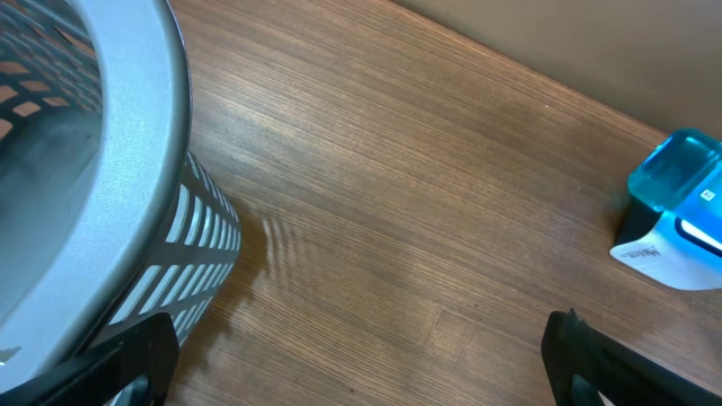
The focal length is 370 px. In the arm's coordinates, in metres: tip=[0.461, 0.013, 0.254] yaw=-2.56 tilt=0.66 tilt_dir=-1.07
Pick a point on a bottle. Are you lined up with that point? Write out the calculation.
Bottle: pixel (675, 181)
Going straight down, the gripper lands at: (342, 294)
Offset right in the picture: about 0.283 m
Offset up in the picture: about 0.100 m
Picture right, in the arm's axes = (cos(yaw), sin(yaw)) = (cos(-2.56), sin(-2.56)) = (-0.836, -0.549)
Picture up, in the arm's axes = (-sin(yaw), cos(yaw)) = (0.549, -0.836)
Move = offset right * picture right + offset up * picture up = 0.283 * (-0.836, -0.549) + 0.100 * (0.549, -0.836) = (-0.182, -0.239) m
New position = tip + move = (0.461, 0.013) + (-0.182, -0.239) = (0.279, -0.226) m
Length of the move = sqrt((-0.182)^2 + (-0.239)^2) = 0.300 m
Lined up (within 0.02 m)? 0.300 >= 0.02, so no
